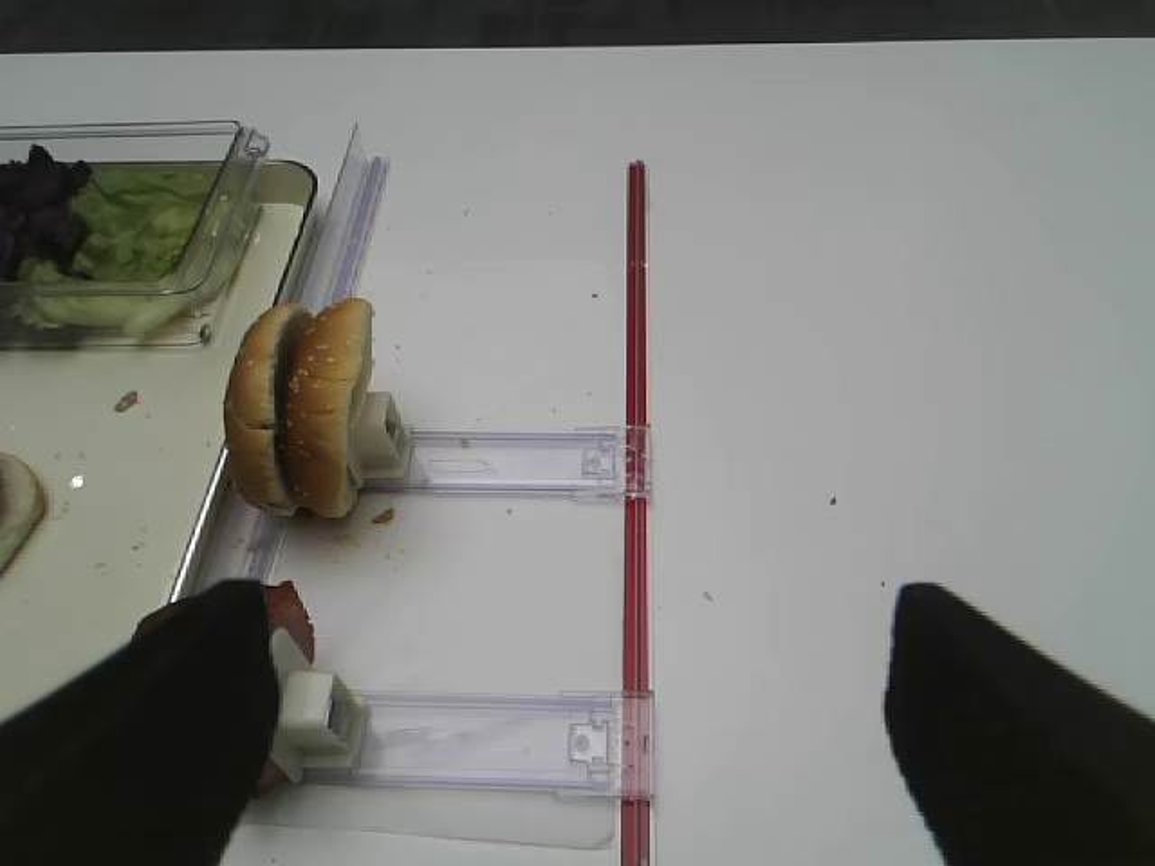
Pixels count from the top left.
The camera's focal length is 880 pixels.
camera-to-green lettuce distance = 0.496 meters
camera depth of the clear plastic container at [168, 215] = 0.496 meters
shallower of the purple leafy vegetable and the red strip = the red strip
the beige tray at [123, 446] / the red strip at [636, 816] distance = 0.294 meters
